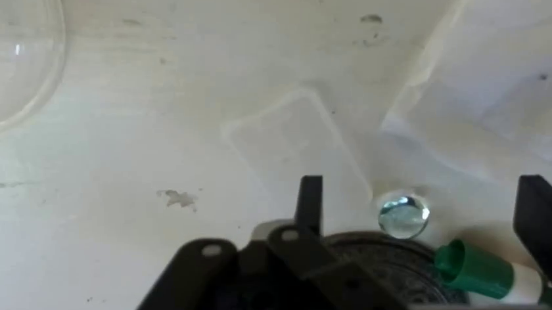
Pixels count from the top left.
(1) How far from the surface at (522, 309) is the white painted counter @ (75, 265)? In cm, please. Digits only.
Solution: 17.6
(2) is the white painted counter @ (75, 265) further away than 9 cm from cam
Solution: Yes
(3) Report the point-to-point distance between the surface at (414, 213) and the surface at (108, 261). In cm, please. Digits only.
Solution: 12.5
